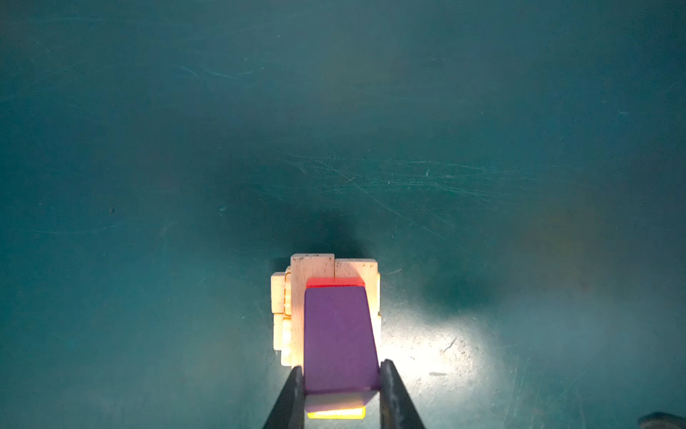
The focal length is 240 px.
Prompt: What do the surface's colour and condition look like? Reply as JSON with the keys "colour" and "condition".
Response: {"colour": "dark teal green", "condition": "scratched"}

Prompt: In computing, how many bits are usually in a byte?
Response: Eight

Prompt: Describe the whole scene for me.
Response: A camera looks down past two dark gripper fingers at a purple block. Pale wooden blocks, with bits of red and yellow showing, are clustered around and beneath it. The rest of the scratched, dark teal surface is mostly bare, with a bright patch of reflected light near the blocks.

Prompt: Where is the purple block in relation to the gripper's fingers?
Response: Between the two fingers

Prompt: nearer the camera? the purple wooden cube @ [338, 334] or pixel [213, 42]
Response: The purple wooden cube @ [338, 334]

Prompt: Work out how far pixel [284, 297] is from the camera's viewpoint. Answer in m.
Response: 0.154 meters

